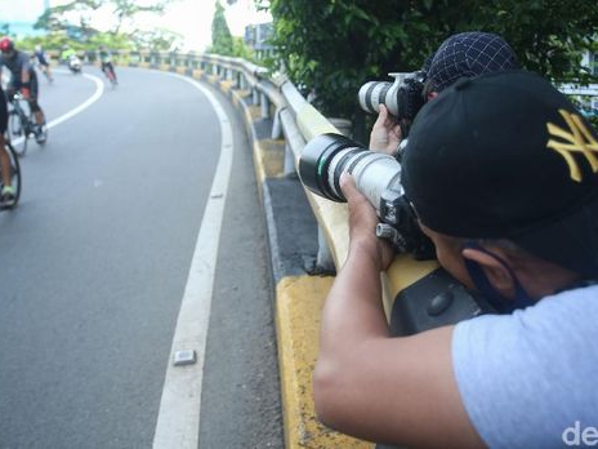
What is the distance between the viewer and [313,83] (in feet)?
16.9

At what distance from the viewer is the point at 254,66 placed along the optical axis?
10.7 meters

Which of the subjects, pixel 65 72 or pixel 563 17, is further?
pixel 65 72

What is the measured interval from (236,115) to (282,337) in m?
10.3

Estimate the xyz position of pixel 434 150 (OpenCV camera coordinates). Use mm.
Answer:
(228, -124, 1077)

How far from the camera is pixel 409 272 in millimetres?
1464

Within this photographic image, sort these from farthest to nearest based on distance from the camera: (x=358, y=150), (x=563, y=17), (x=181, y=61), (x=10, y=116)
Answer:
1. (x=181, y=61)
2. (x=10, y=116)
3. (x=563, y=17)
4. (x=358, y=150)

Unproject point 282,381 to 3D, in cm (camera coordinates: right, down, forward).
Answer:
(-7, 63, 261)

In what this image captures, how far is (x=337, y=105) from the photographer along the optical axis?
5331mm

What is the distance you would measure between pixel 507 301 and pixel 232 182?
19.1 ft

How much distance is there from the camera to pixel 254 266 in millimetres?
4404

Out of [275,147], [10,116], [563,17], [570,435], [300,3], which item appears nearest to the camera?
[570,435]

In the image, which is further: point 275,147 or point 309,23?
point 275,147

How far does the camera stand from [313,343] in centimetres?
261

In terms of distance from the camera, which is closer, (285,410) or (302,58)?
(285,410)

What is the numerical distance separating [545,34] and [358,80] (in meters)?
1.43

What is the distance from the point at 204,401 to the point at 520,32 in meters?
2.81

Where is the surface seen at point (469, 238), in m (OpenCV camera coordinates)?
(0.29, 0.02, 1.11)

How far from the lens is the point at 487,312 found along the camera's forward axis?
47.7 inches

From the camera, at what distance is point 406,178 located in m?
1.19

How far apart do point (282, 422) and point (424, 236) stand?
1418 millimetres

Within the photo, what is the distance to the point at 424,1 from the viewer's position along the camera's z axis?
14.5 ft

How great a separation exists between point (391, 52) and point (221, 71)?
657 inches
